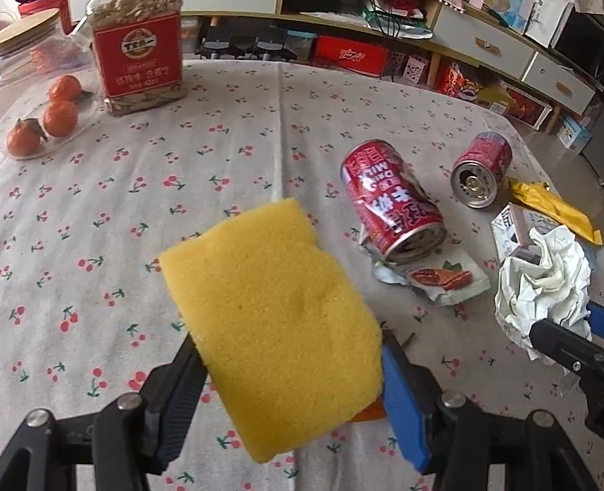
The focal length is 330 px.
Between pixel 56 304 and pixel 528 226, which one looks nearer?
pixel 56 304

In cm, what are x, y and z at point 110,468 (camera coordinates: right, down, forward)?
(-3.8, 4.4, 4.6)

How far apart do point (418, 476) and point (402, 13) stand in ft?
4.16

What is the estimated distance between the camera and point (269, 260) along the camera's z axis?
11.5cm

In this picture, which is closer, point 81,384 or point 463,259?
point 81,384

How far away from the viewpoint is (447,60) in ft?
3.51

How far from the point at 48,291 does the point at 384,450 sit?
0.23 metres

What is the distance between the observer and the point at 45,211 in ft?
0.67

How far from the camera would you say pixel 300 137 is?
29.6 cm

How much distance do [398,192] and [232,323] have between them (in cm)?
14.8

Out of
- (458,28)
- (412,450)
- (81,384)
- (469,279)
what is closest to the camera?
(412,450)

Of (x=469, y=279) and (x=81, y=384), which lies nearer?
(x=81, y=384)

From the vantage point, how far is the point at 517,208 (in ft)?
0.81

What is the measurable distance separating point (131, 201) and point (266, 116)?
0.505 feet

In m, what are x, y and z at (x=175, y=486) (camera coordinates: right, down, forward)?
(-0.064, 0.123, 0.125)

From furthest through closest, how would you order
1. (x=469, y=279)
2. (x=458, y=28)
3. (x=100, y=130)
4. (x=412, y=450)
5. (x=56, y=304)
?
1. (x=458, y=28)
2. (x=100, y=130)
3. (x=469, y=279)
4. (x=56, y=304)
5. (x=412, y=450)

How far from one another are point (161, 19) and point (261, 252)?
0.26 meters

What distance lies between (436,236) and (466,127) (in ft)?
0.84

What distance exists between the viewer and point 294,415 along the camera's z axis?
95 mm

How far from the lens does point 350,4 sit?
0.99 metres

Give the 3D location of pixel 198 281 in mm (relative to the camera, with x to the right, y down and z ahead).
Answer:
(-36, 12, 108)

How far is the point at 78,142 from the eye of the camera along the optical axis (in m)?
0.25

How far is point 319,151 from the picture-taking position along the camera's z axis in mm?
294
